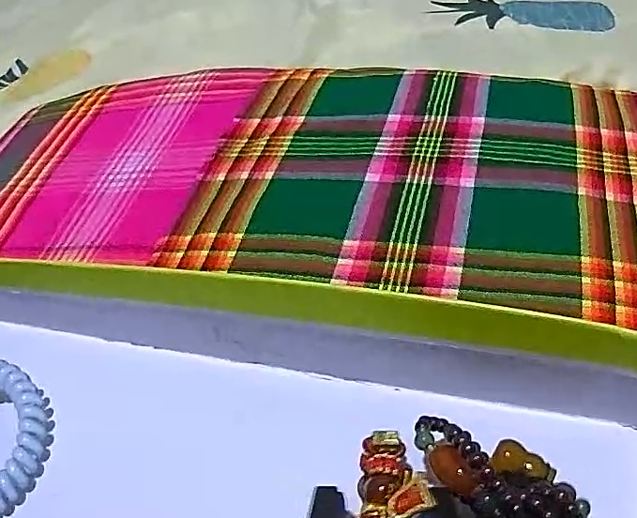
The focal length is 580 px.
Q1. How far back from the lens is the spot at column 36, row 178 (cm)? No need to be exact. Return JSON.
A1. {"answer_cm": 27}

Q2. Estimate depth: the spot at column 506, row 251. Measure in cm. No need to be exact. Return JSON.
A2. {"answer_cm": 17}

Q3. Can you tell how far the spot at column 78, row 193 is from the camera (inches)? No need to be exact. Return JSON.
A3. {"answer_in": 10}

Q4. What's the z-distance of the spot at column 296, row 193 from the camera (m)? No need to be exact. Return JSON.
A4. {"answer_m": 0.21}

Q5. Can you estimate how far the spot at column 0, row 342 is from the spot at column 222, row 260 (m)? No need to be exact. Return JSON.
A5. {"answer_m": 0.09}

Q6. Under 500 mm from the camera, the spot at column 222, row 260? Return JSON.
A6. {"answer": true}

